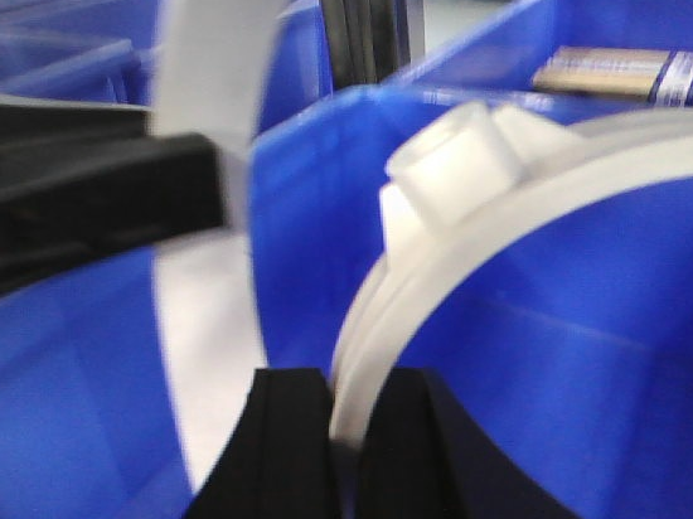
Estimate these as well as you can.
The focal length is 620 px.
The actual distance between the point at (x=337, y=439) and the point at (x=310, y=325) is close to 381 mm.
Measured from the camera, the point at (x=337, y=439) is 97 mm away.
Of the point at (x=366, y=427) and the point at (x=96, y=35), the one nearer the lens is the point at (x=366, y=427).
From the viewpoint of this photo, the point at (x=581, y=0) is 783 mm away.
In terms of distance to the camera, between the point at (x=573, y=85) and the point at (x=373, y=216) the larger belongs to the point at (x=573, y=85).
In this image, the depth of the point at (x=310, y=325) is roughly 477 mm.
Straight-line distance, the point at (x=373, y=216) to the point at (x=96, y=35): 629 mm.
